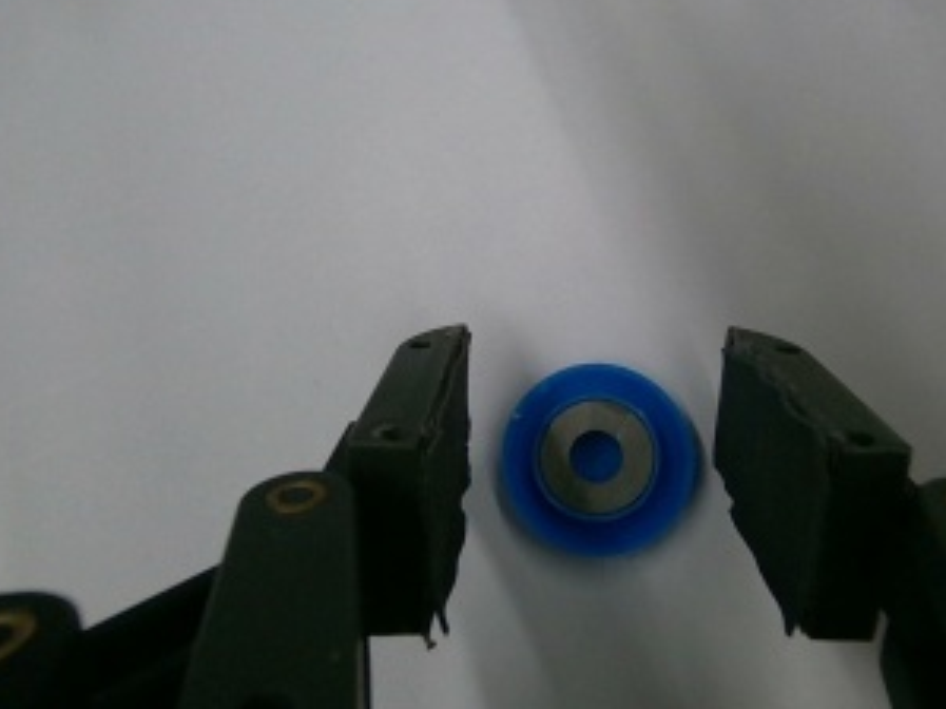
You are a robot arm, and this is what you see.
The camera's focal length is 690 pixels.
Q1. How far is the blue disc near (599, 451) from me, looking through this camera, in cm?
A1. 10.7 cm from the camera.

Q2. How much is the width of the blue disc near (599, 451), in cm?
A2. I'd say 3.0 cm.

